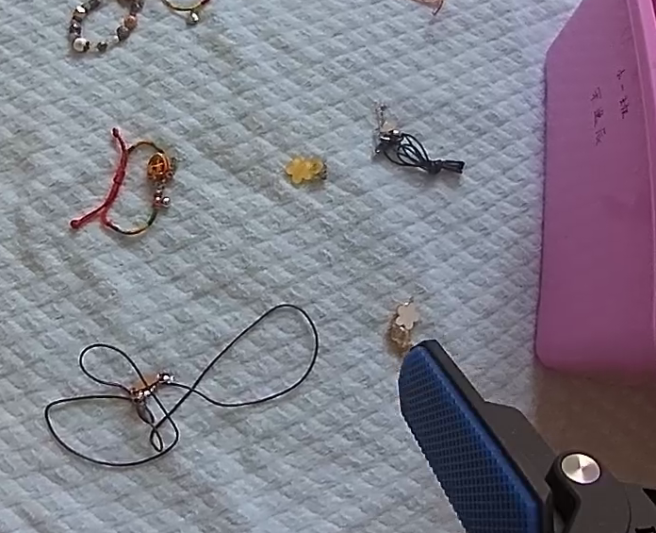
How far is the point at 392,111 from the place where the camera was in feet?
1.534

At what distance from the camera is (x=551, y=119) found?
484 mm

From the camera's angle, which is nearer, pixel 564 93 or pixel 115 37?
pixel 115 37

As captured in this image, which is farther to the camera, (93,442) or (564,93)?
(564,93)

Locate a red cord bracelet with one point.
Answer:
[137, 183]

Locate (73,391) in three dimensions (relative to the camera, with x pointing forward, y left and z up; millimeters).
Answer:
(374, 173, -92)

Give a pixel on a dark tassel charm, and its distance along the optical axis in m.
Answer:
(415,155), 0.463 m

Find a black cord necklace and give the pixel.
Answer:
[170, 386]

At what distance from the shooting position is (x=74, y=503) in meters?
0.359

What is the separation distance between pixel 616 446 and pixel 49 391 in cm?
47.7

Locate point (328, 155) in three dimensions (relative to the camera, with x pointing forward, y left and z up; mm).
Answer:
(443, -1, 85)

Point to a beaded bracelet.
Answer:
[106,20]

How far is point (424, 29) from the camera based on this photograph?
19.37 inches

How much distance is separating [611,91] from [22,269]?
17.86 inches

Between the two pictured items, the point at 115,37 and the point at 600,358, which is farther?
the point at 115,37

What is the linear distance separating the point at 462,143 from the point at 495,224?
73mm

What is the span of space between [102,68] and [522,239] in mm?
376

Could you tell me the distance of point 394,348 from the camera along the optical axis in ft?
1.427

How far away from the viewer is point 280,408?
1.334 ft

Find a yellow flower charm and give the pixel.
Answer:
(303, 171)

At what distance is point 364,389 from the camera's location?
1.388ft

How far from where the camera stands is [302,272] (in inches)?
16.75
